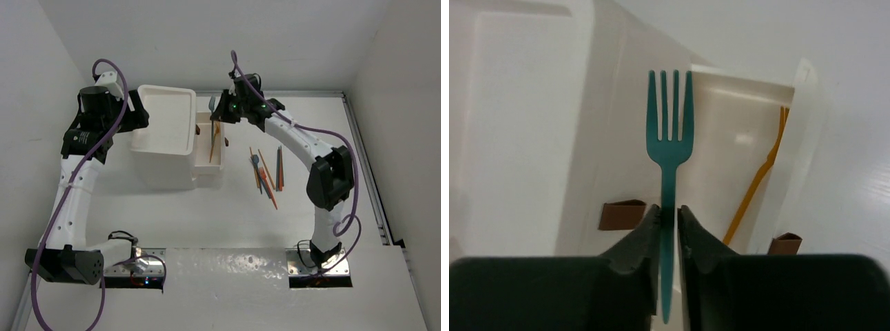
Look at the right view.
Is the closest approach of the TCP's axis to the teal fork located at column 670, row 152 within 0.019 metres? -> no
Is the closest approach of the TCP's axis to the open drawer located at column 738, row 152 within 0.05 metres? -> no
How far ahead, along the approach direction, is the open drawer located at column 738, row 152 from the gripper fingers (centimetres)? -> about 13 centimetres
